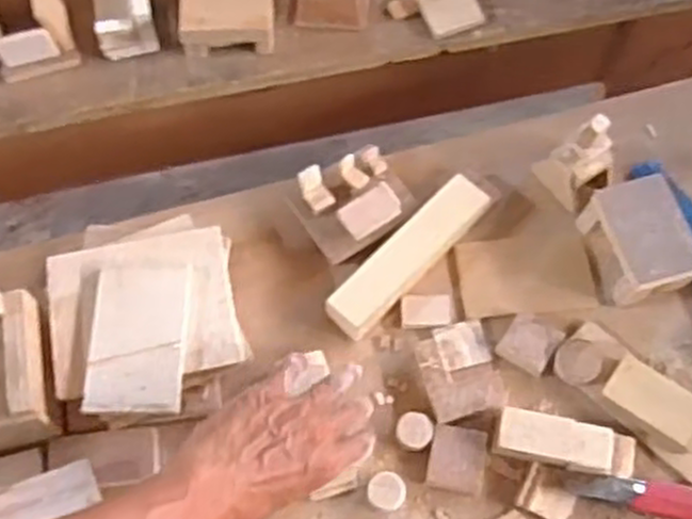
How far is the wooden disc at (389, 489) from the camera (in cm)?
65.6
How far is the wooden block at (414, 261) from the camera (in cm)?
72.7
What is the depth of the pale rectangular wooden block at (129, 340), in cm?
64.9
